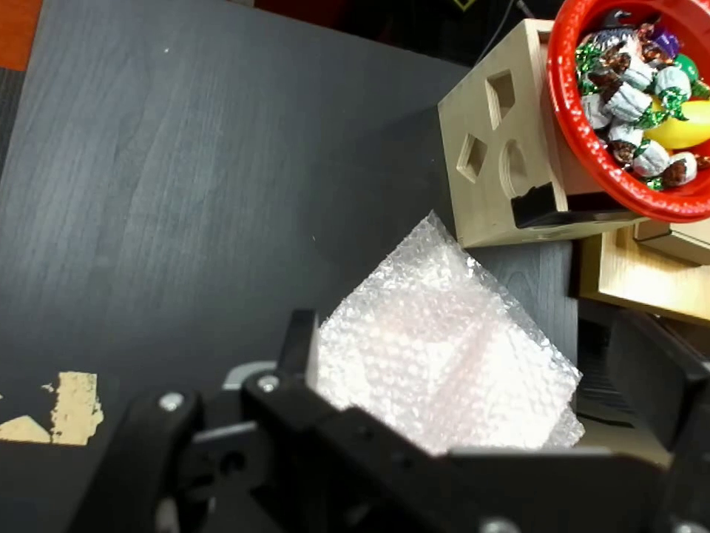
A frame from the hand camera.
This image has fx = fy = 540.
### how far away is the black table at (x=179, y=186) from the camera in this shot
About 43.2 centimetres

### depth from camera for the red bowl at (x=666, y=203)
About 34.4 centimetres

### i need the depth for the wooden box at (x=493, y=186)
About 43.0 centimetres

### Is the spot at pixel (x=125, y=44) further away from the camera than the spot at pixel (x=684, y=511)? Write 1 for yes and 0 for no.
1

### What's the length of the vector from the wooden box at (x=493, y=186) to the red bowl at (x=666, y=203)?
About 12.6 centimetres

